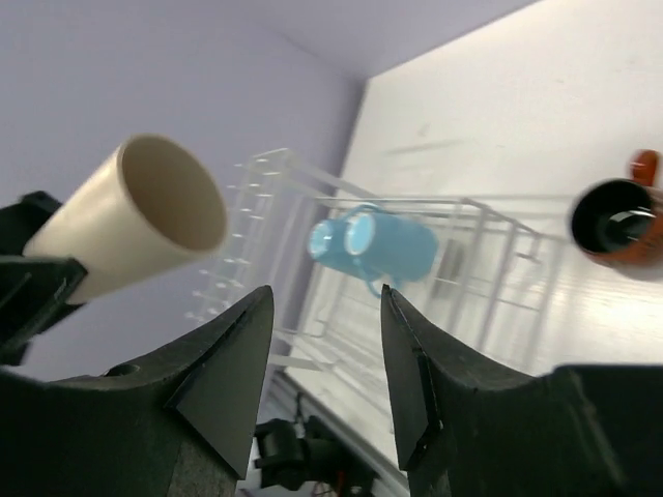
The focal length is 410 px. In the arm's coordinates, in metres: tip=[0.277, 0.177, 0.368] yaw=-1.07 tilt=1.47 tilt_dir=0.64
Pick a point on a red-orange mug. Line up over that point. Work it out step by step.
Red-orange mug: at (617, 214)
Where the gripper would land: right of the picture
Gap right in the picture ≈ 0.004 m
Gap up in the picture ≈ 0.167 m
Picture right, in the arm's axes = (cos(yaw), sin(yaw)) = (cos(-1.07), sin(-1.07)) = (0.480, -0.877)
Picture up, in the arm's axes = (-sin(yaw), cos(yaw)) = (0.877, 0.480)
Move = gap right × picture right + gap up × picture up = 0.004 × (0.480, -0.877) + 0.167 × (0.877, 0.480) = (0.148, 0.077) m
Target = tip + move = (0.277, 0.177) + (0.148, 0.077) = (0.425, 0.254) m
Distance to move = √(0.148² + 0.077²) = 0.167 m
Already lined up (within 0.02 m)? 0.167 ≥ 0.02, so no
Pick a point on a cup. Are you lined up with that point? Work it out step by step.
Cup: at (132, 238)
Where the gripper would land: right of the picture
Gap right in the picture ≈ -0.124 m
Gap up in the picture ≈ 0.065 m
Picture right, in the arm's axes = (cos(yaw), sin(yaw)) = (cos(-1.07), sin(-1.07)) = (0.480, -0.877)
Picture up, in the arm's axes = (-sin(yaw), cos(yaw)) = (0.877, 0.480)
Move = gap right × picture right + gap up × picture up = -0.124 × (0.480, -0.877) + 0.065 × (0.877, 0.480) = (-0.003, 0.140) m
Target = tip + move = (0.277, 0.177) + (-0.003, 0.140) = (0.274, 0.317) m
Distance to move = √((-0.003)² + 0.140²) = 0.140 m
Lined up (within 0.02 m)? 0.140 ≥ 0.02, so no
